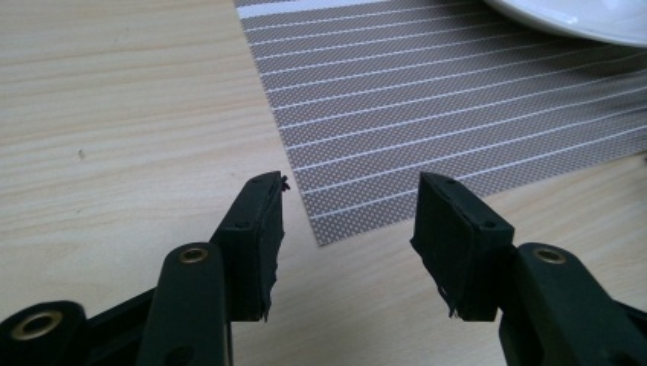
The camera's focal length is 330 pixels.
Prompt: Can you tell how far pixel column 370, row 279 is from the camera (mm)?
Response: 134 millimetres.

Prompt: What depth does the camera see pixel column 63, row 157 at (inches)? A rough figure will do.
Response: 6 inches.

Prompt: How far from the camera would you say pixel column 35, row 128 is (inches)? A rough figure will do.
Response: 6 inches.

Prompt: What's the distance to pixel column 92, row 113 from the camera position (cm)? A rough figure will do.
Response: 16 centimetres.

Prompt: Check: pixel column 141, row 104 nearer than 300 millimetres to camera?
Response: Yes.

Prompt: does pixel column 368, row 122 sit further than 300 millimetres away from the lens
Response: No.

